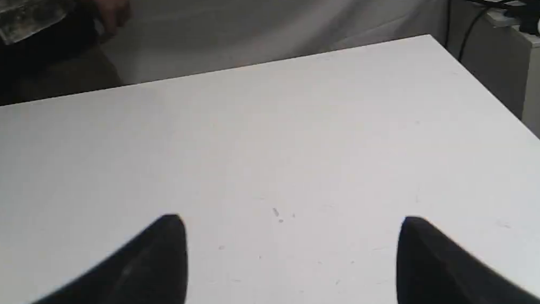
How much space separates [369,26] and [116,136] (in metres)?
0.495

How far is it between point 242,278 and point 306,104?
0.895 ft

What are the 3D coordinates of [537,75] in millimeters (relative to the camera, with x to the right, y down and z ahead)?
(444, -126, 784)

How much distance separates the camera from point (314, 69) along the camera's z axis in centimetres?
65.6

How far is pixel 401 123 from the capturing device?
0.510 metres

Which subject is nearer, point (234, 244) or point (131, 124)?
point (234, 244)

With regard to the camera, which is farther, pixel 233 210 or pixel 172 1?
pixel 172 1

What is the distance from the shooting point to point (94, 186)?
0.467 meters

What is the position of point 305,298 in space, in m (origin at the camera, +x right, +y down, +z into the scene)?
(0.024, 0.100, 0.326)

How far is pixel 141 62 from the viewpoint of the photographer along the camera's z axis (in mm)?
803

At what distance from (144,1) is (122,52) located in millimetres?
92

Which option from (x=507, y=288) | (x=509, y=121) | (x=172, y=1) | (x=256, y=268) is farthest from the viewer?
(x=172, y=1)

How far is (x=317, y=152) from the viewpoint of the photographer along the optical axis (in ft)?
1.569

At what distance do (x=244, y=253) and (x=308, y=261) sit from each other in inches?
1.98

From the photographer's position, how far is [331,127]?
516 mm

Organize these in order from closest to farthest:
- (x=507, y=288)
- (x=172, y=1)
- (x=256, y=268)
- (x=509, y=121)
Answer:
(x=507, y=288), (x=256, y=268), (x=509, y=121), (x=172, y=1)

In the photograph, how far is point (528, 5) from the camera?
0.786 m

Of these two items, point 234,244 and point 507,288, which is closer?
point 507,288

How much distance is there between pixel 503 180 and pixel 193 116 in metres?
0.343

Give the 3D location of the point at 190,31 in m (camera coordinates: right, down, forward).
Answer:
(-0.128, -0.197, 0.786)

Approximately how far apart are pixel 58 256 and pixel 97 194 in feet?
0.266

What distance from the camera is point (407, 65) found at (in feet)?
2.091

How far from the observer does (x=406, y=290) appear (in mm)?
110
